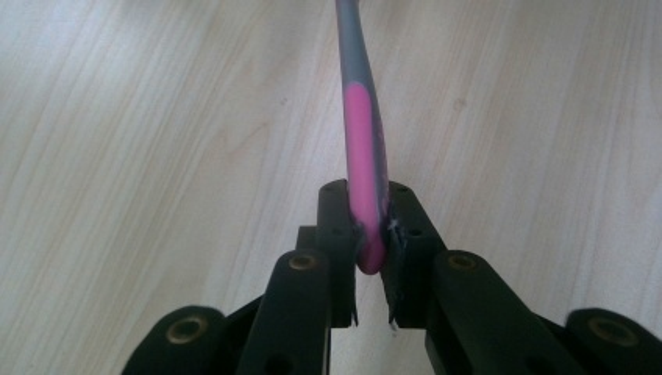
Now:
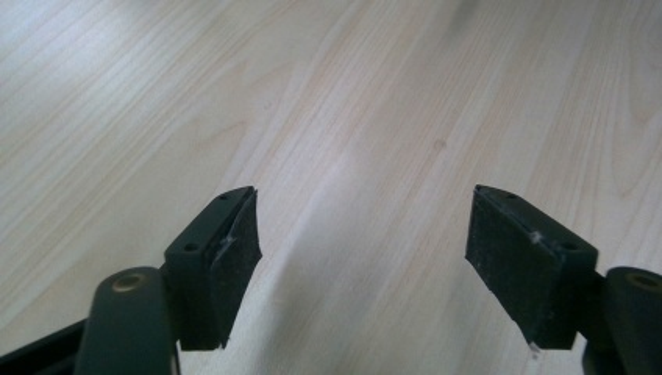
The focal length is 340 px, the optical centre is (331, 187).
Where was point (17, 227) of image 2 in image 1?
[107, 258]
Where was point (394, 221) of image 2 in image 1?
[426, 191]
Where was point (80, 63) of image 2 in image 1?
[105, 99]
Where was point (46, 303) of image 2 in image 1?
[150, 315]
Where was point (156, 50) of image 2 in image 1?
[167, 69]
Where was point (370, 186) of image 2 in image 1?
[398, 162]
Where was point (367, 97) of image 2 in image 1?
[378, 69]
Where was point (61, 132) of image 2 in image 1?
[112, 169]
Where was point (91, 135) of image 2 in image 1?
[137, 166]
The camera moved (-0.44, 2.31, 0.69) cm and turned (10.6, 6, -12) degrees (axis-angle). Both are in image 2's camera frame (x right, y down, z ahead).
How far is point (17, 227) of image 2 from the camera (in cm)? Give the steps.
Match in image 1: (107, 258)
Lens distortion: small
Without the rotation = (107, 258) rotated by (-10.6, -6, 12) degrees = (21, 276)
Parallax in y = 276 - 227 = 49 px
Pixels from centre = 276 - 187 = 89 px
Depth = (focal length * move down - pixels from centre * move ahead) / parallax = (340 * 2.31 - 89 * 0.69) / 49 = (785.4 - 61.41) / 49 = 723.99 / 49 = 14.8 cm
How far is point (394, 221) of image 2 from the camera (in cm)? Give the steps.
Match in image 1: (426, 191)
Lens distortion: small
Without the rotation = (426, 191) rotated by (-10.6, -6, 12) degrees = (381, 270)
Parallax in y = 270 - 221 = 49 px
Pixels from centre = 270 - 187 = 83 px
Depth = (focal length * move down - pixels from centre * move ahead) / parallax = (340 * 2.31 - 83 * 0.69) / 49 = (785.4 - 57.27) / 49 = 728.13 / 49 = 14.9 cm
